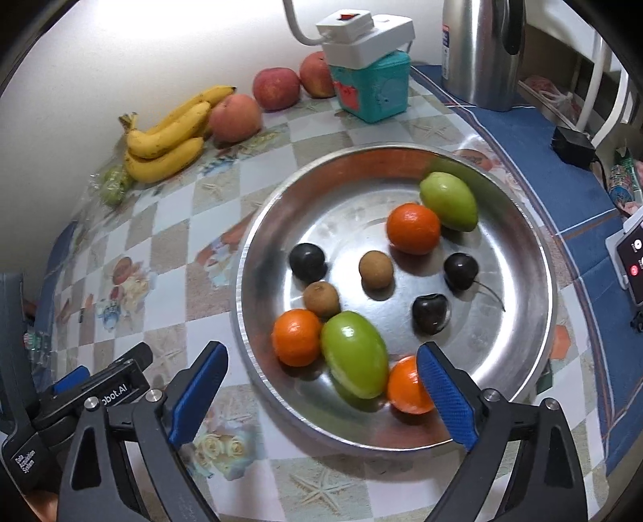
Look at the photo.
Question: Give me the depth of the spot at pixel x=526, y=249. Measure in meters. Return JSON.
Answer: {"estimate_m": 0.136}

Question: Give me the depth of the spot at pixel x=364, y=258. Measure in meters. Return JSON.
Answer: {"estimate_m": 0.163}

Question: Give me the depth of the spot at pixel x=481, y=259. Measure in meters. Return JSON.
Answer: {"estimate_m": 0.163}

Question: Give me the depth of the spot at pixel x=418, y=256. Measure in meters. Return JSON.
Answer: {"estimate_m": 0.177}

Question: Give me the depth of the spot at pixel x=191, y=260. Measure in meters. Return JSON.
Answer: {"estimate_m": 0.225}

Question: Give me the depth of the spot at pixel x=275, y=113. Measure in meters. Return JSON.
Answer: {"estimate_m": 0.303}

